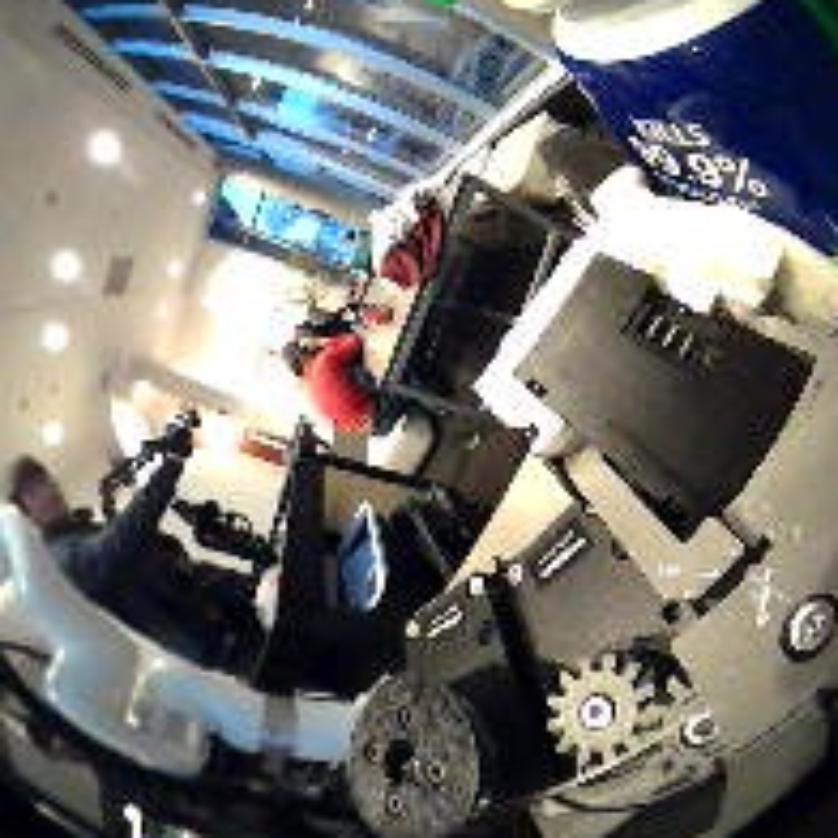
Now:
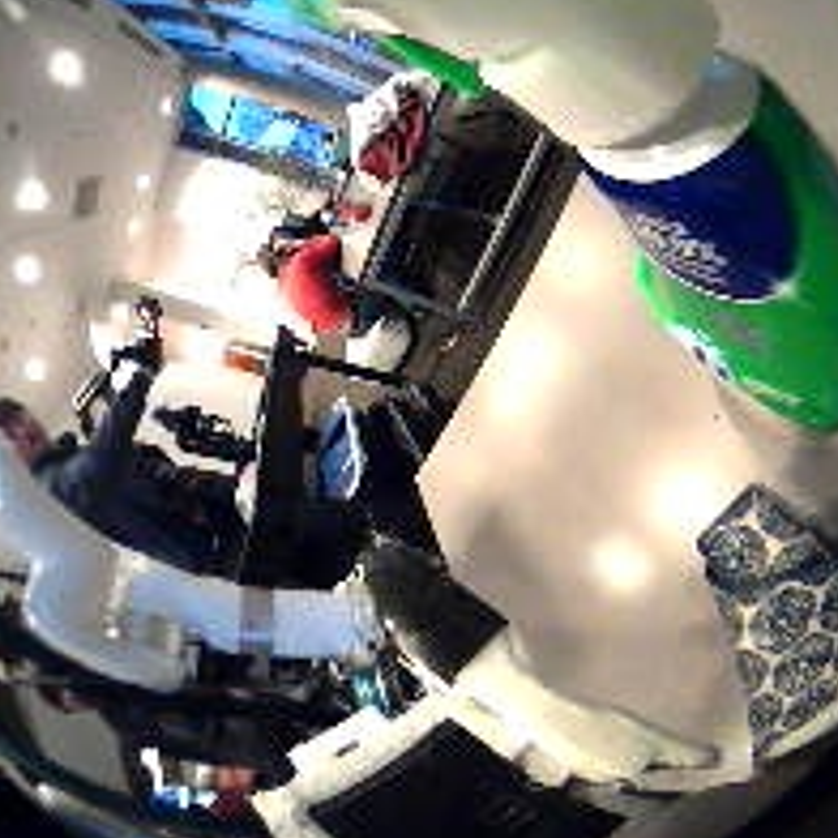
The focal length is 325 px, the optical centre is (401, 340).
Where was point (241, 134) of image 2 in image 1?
[268, 228]
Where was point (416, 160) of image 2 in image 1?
[435, 267]
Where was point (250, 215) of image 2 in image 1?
[275, 308]
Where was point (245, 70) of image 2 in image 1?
[274, 169]
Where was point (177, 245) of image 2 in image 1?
[203, 332]
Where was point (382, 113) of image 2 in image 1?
[403, 222]
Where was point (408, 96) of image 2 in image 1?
[427, 203]
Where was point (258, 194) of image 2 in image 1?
[283, 288]
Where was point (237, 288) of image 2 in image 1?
[259, 378]
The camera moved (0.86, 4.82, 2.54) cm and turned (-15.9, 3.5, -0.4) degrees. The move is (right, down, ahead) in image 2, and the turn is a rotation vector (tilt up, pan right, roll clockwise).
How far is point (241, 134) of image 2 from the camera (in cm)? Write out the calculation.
Match in image 1: (268, 228)
Lens distortion: too large to triangulate
Depth by eye ~ 496.3 cm
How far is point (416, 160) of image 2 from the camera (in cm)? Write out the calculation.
Match in image 1: (435, 267)
Lens distortion: too large to triangulate
Depth by eye ~ 108.6 cm
